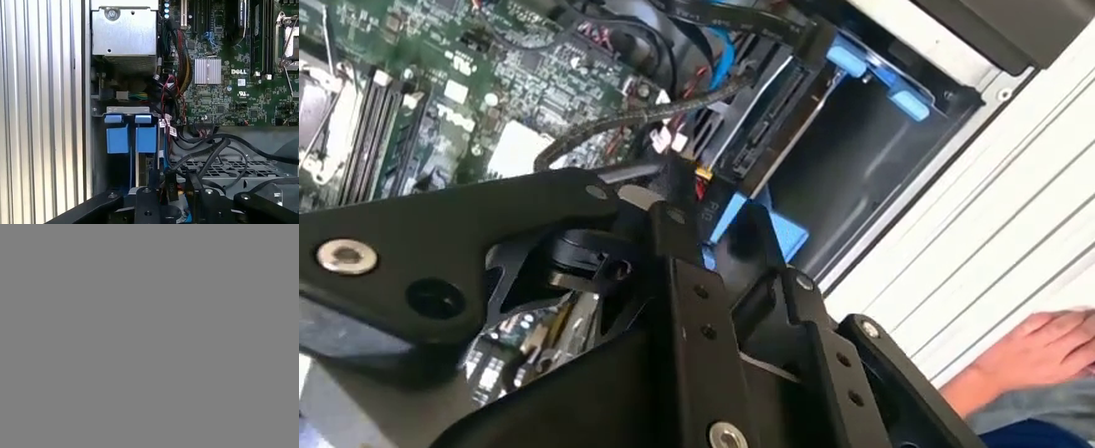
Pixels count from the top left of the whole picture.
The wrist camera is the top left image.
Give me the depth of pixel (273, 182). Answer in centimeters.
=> 24
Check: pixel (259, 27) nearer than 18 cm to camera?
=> no
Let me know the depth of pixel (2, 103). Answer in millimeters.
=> 369
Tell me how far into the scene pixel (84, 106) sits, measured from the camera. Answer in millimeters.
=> 203
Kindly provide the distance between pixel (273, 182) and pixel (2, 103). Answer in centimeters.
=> 44
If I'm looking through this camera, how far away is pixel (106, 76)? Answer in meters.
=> 0.24
